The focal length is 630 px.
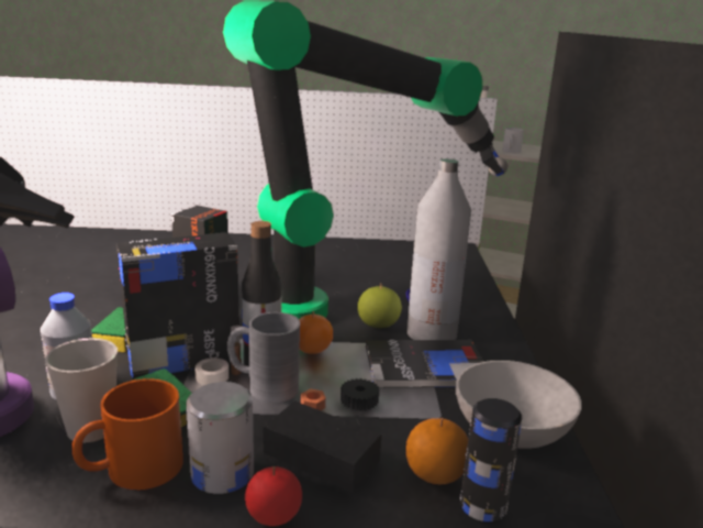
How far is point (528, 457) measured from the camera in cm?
82.0

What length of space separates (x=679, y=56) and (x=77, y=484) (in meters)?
0.972

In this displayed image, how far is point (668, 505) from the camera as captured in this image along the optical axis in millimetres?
877

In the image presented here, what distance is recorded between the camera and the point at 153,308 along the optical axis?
92.0 cm

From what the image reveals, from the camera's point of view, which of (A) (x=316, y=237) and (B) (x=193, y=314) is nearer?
(B) (x=193, y=314)

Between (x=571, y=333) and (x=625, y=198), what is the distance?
13.07 inches

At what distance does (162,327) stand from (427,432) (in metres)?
0.429

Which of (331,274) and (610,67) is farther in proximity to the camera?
(331,274)

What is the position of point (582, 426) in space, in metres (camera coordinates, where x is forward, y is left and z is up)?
(1.194, -0.437, -0.306)

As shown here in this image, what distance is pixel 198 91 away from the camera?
1458mm

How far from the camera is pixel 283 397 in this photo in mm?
910

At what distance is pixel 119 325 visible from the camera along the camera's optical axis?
40.82 inches

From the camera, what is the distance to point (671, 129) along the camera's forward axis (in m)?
0.910

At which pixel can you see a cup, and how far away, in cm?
(84,384), 76.9 cm

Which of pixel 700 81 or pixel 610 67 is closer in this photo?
pixel 700 81

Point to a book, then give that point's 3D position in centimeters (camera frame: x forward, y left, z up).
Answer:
[420, 362], at (100.4, -10.9, -15.6)

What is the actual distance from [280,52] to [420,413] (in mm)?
565

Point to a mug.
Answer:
(270,355)

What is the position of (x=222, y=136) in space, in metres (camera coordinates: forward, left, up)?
(1.496, 0.305, 0.300)

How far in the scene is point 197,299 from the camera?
0.944 meters
